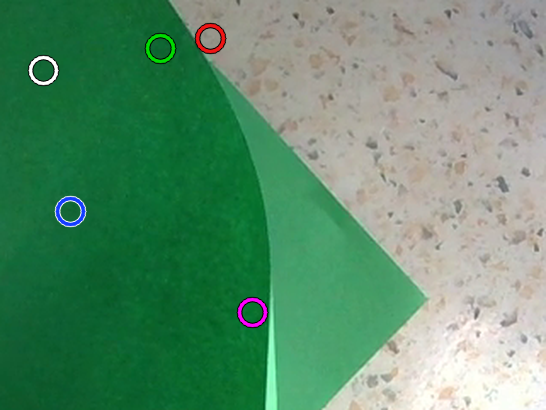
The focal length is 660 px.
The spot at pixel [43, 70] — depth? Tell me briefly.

Estimated at 12.9 cm.

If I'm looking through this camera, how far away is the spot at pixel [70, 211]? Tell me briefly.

The depth is 12.6 cm.

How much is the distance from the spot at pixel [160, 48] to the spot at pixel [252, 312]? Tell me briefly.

Roughly 5.7 cm.

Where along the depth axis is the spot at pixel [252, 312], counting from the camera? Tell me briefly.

Around 13.1 cm.

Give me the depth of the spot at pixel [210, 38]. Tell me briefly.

Looks like 14.2 cm.

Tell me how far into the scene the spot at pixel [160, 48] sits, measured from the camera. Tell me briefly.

13.8 cm, roughly.

